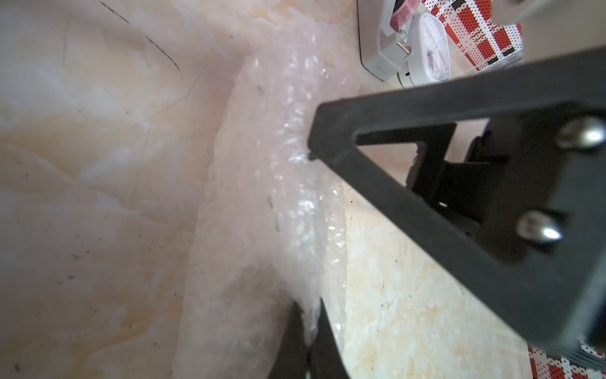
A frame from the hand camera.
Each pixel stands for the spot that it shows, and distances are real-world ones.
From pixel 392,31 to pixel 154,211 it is 11.7 inches.
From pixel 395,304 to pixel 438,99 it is 9.1 inches.
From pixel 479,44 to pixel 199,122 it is 29.0 inches.
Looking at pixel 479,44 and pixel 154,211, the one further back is pixel 479,44.
